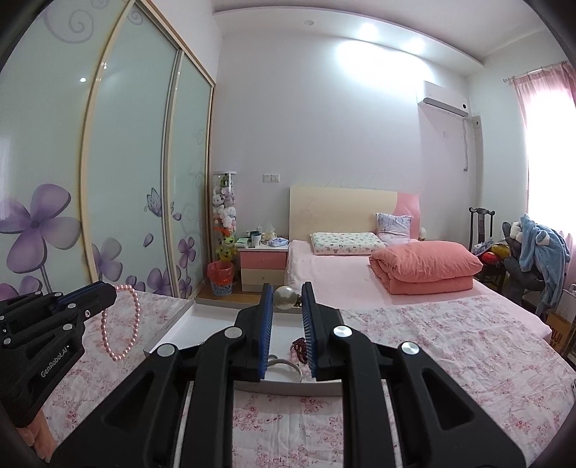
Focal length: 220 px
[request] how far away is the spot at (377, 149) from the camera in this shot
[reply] 2.20 m
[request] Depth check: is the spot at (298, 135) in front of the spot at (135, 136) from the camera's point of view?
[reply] nope
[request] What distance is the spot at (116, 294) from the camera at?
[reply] 0.14 m
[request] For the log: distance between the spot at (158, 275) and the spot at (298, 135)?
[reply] 1.88 m
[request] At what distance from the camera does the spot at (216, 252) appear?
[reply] 2.21 m
